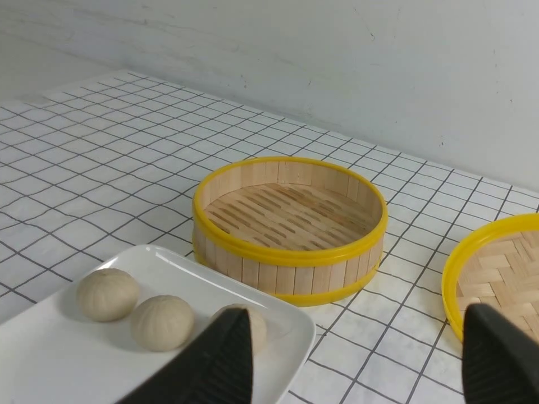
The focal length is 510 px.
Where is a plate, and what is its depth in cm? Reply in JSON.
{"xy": [51, 358], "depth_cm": 42.9}
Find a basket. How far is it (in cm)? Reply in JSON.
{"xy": [291, 214], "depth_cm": 62.4}
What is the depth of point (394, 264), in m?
0.599
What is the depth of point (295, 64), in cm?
91.1
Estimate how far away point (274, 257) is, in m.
0.491
